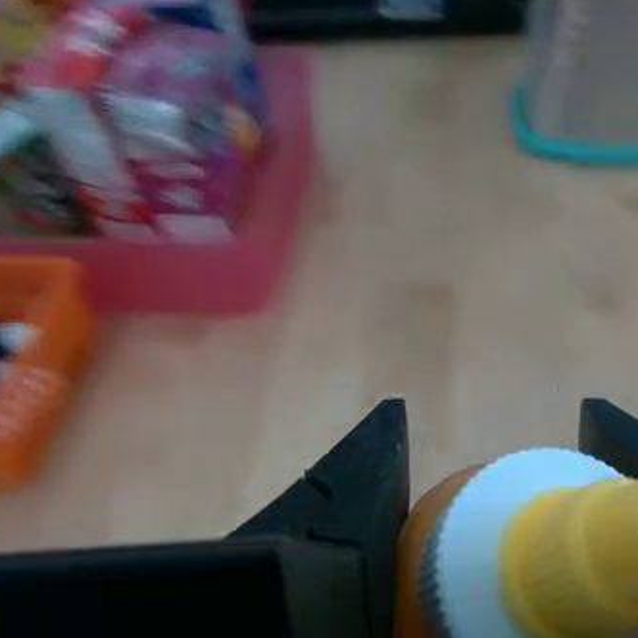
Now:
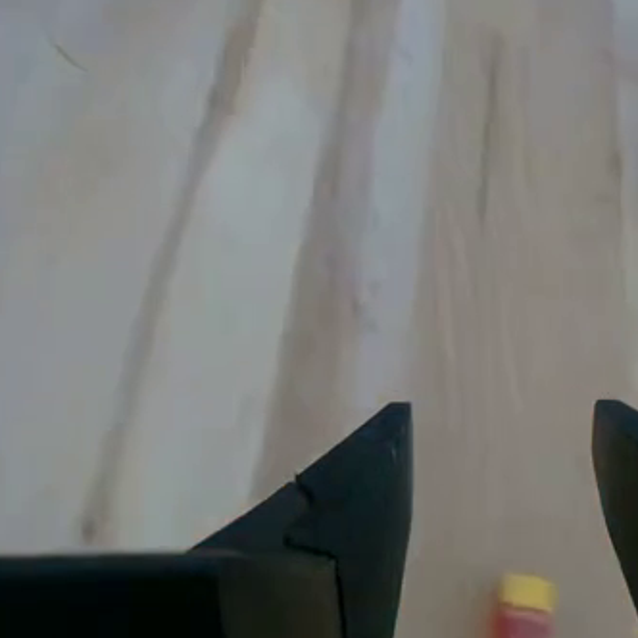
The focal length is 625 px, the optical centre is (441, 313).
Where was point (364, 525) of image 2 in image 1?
on the gripper
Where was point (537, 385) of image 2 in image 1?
out of view
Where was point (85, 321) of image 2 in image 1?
out of view
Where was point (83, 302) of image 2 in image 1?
out of view
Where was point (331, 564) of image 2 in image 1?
on the gripper
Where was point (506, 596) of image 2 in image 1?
out of view
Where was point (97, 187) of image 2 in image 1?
out of view
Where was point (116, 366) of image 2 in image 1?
out of view
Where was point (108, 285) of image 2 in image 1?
out of view
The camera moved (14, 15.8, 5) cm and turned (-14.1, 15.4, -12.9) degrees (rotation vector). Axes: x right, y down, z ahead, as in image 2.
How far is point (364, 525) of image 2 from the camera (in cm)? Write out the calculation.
In image 1: it moves with the camera, so can't triangulate
Depth by eye ≈ 6.9 cm
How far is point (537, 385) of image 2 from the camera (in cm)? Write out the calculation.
In image 1: out of view, so can't triangulate
Depth by eye ≈ 24.5 cm
